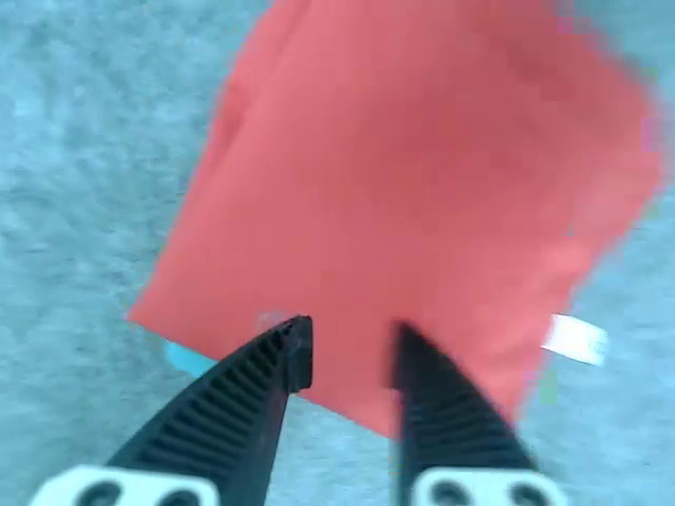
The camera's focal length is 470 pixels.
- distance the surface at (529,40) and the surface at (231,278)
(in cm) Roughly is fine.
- 15 cm.
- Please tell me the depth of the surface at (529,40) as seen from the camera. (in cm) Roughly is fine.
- 19 cm.
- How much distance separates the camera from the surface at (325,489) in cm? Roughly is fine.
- 24 cm.
